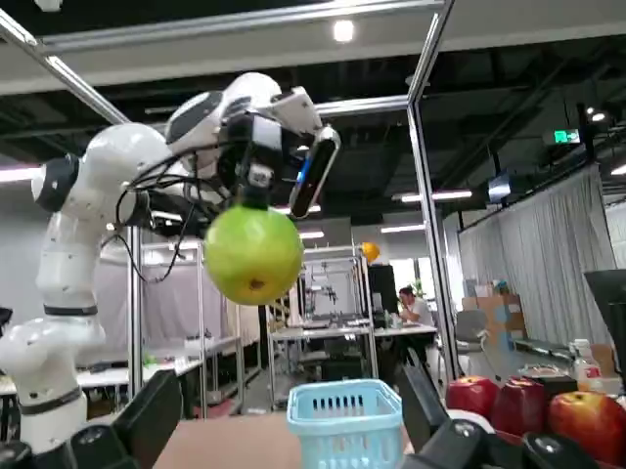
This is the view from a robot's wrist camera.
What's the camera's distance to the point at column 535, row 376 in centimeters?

108.6 centimetres

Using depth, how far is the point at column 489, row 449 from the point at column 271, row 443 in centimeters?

113.9 centimetres

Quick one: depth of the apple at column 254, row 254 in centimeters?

32.7 centimetres

